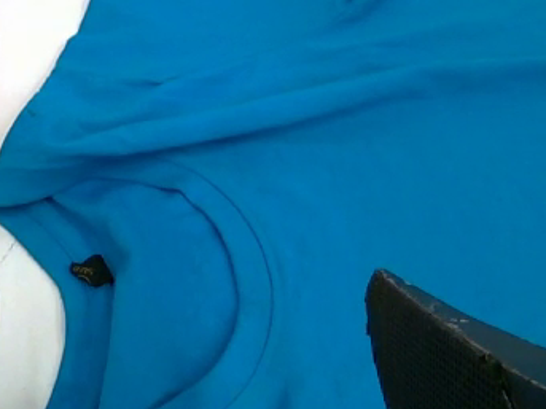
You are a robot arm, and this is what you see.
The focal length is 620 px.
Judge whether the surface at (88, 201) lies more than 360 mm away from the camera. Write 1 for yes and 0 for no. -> 0
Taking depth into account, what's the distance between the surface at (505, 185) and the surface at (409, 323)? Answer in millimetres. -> 213 mm
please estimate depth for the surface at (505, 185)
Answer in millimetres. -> 321 mm
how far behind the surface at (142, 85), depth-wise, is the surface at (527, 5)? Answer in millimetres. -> 77 mm
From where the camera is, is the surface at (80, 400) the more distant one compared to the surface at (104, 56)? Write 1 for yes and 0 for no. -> 0
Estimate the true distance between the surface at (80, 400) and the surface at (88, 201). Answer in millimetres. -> 94 mm
